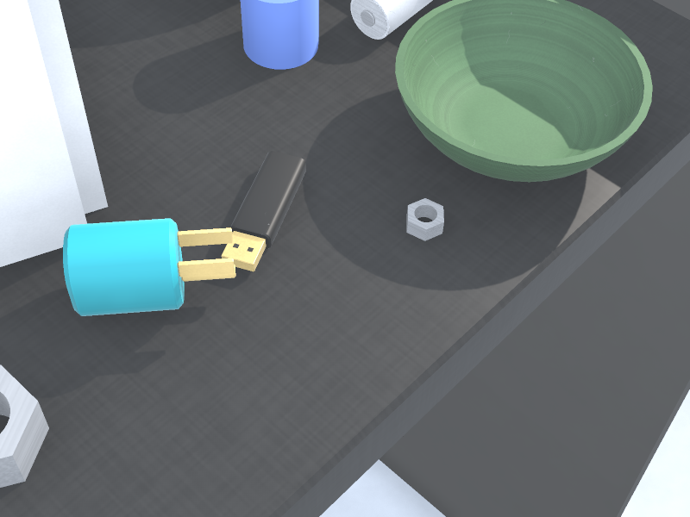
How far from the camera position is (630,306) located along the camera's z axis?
81.3 centimetres

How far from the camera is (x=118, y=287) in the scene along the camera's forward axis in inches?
13.17

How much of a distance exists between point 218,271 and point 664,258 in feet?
1.617

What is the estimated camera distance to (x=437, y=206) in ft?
1.242

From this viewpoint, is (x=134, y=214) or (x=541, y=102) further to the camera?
(x=541, y=102)

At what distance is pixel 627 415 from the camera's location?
90.1cm

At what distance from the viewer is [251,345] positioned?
0.348m

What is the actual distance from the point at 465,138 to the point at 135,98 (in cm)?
13.2

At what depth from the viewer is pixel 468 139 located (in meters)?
0.403

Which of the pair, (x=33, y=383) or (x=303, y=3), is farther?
(x=303, y=3)

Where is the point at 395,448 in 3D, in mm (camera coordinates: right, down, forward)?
(62, 234, 1294)

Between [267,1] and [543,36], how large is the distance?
0.111m

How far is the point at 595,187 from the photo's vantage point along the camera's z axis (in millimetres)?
395

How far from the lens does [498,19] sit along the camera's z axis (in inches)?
16.54

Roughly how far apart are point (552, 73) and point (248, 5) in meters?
0.124

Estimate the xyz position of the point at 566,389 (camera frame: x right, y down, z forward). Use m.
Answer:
(0.199, 0.117, 0.945)

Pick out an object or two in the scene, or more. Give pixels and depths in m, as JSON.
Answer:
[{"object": "nut", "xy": [428, 212], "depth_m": 0.382}, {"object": "USB stick", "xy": [264, 208], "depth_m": 0.374}]

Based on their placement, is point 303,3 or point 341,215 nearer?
point 341,215
